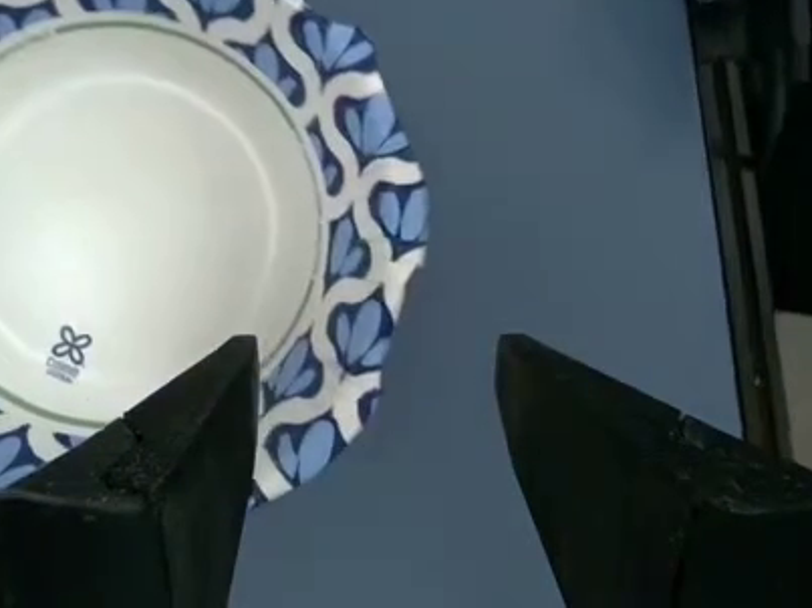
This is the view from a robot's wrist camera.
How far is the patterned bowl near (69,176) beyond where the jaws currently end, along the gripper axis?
approx. 13.4 centimeters
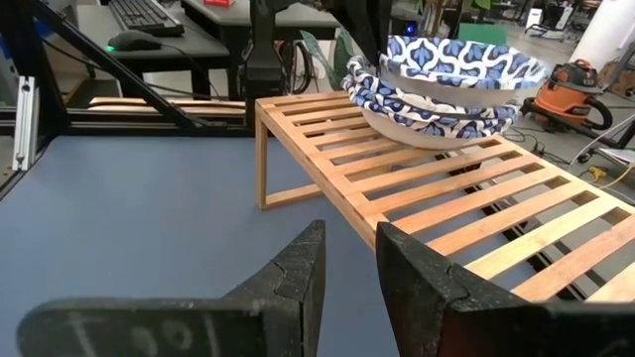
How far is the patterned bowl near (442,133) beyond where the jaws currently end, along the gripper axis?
approx. 19.0 centimeters
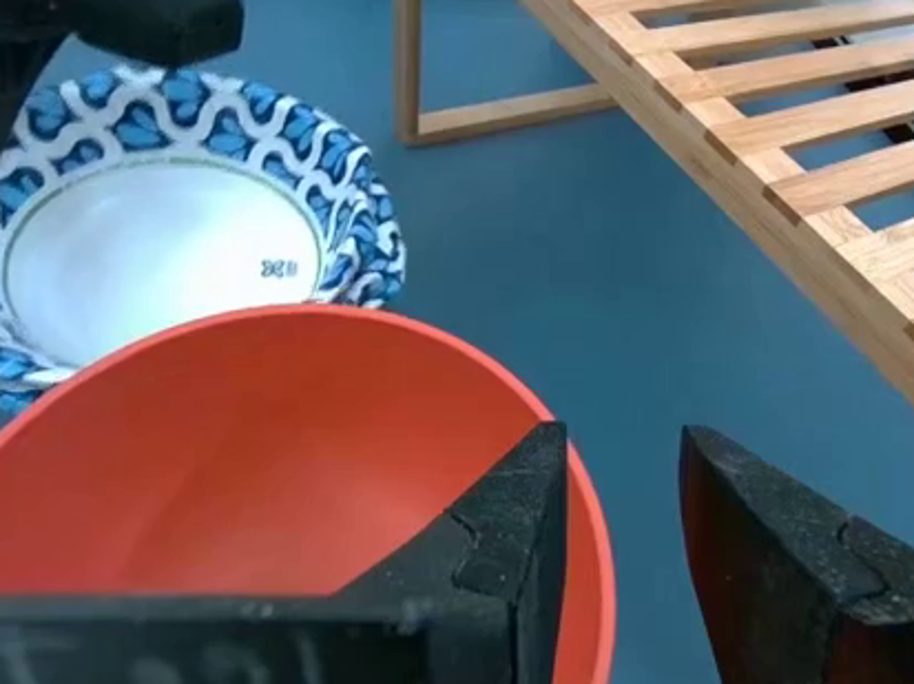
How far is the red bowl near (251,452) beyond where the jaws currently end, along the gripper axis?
approx. 10.5 centimeters
